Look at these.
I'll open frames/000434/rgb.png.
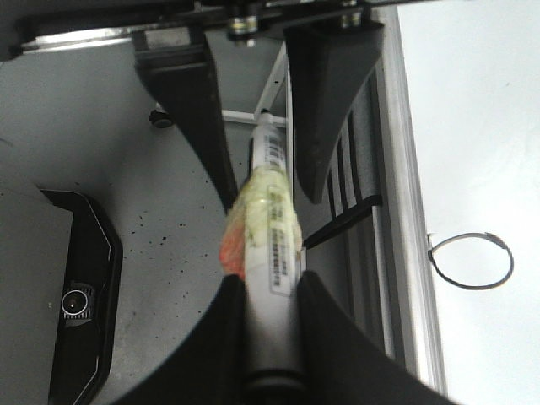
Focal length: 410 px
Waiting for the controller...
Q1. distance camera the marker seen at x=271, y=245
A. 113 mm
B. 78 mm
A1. A.

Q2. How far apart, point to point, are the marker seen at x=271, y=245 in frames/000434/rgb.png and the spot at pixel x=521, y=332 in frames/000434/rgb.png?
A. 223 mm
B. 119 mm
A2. A.

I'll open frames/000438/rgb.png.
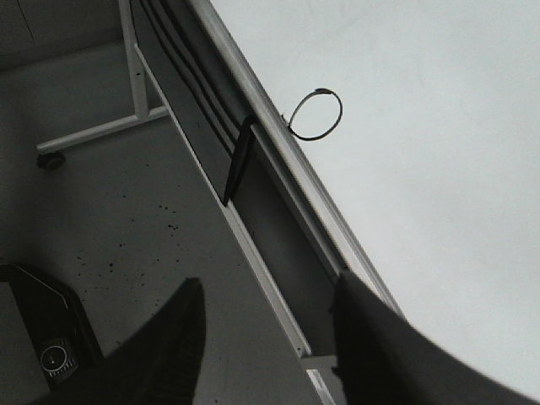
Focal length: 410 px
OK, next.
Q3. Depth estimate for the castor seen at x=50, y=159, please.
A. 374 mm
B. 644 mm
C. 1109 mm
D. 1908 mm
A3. C.

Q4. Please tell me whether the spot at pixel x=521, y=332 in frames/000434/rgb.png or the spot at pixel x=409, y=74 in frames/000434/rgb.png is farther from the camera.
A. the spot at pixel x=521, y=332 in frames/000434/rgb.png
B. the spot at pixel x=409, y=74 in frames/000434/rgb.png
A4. B.

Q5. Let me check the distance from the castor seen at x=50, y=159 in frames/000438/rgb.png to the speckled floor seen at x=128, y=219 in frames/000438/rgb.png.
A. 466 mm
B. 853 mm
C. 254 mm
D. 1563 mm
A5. C.

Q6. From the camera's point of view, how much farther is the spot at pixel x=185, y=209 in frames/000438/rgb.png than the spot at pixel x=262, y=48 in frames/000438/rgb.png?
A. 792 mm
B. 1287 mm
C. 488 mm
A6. A.

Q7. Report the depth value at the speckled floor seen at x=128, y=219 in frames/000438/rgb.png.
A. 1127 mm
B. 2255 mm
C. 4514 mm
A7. A.

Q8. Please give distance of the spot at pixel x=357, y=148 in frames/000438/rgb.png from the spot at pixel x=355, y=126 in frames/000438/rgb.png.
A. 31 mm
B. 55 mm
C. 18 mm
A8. C.

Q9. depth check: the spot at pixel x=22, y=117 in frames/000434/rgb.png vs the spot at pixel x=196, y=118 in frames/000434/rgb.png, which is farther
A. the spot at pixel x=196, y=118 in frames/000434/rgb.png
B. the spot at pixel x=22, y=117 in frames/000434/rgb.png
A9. B.

